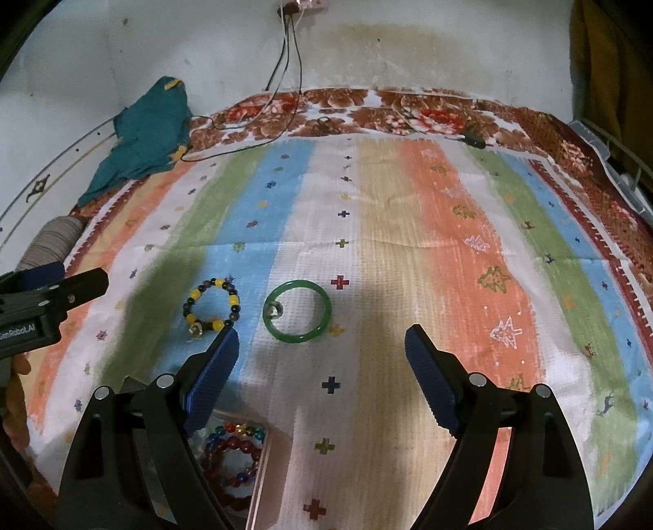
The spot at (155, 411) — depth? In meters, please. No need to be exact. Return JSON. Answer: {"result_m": 0.05}
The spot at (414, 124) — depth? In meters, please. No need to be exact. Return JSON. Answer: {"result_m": 0.60}
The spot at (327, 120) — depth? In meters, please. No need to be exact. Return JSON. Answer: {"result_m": 0.66}
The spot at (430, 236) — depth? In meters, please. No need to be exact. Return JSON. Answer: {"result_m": 0.31}
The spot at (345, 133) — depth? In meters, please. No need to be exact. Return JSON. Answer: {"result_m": 0.60}
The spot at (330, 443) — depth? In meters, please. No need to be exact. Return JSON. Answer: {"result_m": 0.17}
